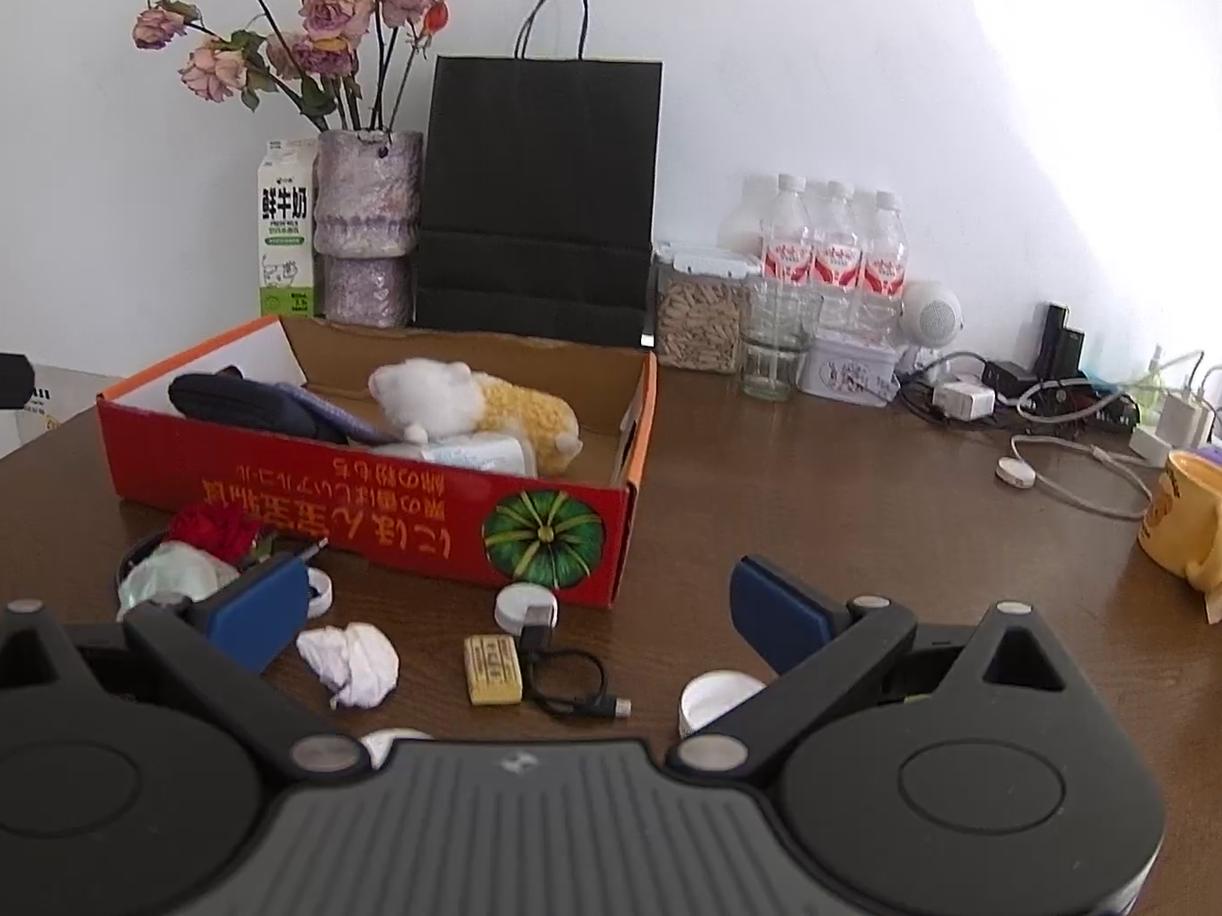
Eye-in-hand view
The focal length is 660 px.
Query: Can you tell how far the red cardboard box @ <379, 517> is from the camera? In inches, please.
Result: It's 12.9 inches away.
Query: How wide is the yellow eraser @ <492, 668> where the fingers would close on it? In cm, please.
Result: It measures about 2.4 centimeters.
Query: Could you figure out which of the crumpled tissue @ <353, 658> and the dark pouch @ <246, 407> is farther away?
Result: Farther: the dark pouch
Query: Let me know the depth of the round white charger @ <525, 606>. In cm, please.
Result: Roughly 30.5 centimeters from the viewpoint.
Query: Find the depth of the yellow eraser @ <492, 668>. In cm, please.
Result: 26.3 centimeters, roughly.
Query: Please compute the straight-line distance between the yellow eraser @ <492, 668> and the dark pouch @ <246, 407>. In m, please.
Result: Close to 0.180 meters.
